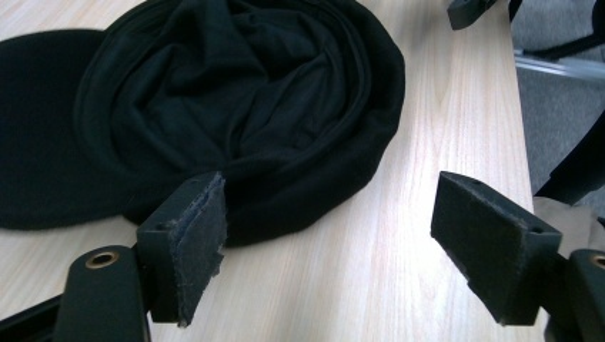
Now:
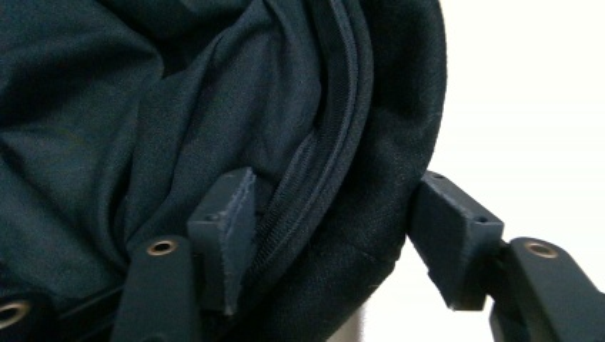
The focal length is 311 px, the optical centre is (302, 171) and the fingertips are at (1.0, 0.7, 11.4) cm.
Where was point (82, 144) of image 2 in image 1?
[217, 110]
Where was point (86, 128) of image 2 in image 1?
[221, 103]
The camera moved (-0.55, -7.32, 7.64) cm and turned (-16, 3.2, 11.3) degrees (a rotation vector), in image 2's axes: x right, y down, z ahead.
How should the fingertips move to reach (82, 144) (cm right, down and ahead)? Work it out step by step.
In image 1: (217, 110)
Lens distortion: small
With the camera's turn undone = (217, 110) rotated by (16, -3.2, -11.3) degrees = (168, 33)
Disparity in y = 33 - 144 = -111 px
Pixels from centre = 33 - 171 = -138 px
Depth = (focal length × move down - pixels from centre × move ahead) / disparity = (311 × (-7.32) - (-138) × 7.64) / (-111) = (-2276.52 - (-1054.32)) / (-111) = -1222.2 / (-111) = 11.0 cm
Right of the camera ≈ -7.9 cm
Down from the camera ≈ -1.0 cm
Offset = (right, down, depth) - fingertips = (-7.9, -1.0, 11.0) - (1.0, 0.7, 11.4) = (-8.9, -1.7, -0.4) cm
Between the fingers? no
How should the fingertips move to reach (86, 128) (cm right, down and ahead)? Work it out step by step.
In image 1: (221, 103)
Lens distortion: small
With the camera's turn undone = (221, 103) rotated by (16, -3.2, -11.3) degrees = (170, 24)
Disparity in y = 24 - 128 = -104 px
Pixels from centre = 24 - 171 = -147 px
Depth = (focal length × move down - pixels from centre × move ahead) / disparity = (311 × (-7.32) - (-147) × 7.64) / (-104) = (-2276.52 - (-1123.08)) / (-104) = -1153.44 / (-104) = 11.1 cm
Right of the camera = (x - centre x) × depth / focal length = (86 - 302) × 11.1 / 311 = -7.7 cm
Down from the camera = (y - centre y) × depth / focal length = (128 - 171) × 11.1 / 311 = -1.5 cm
Offset = (right, down, depth) - fingertips = (-7.7, -1.5, 11.1) - (1.0, 0.7, 11.4) = (-8.7, -2.2, -0.3) cm
Between the fingers? no
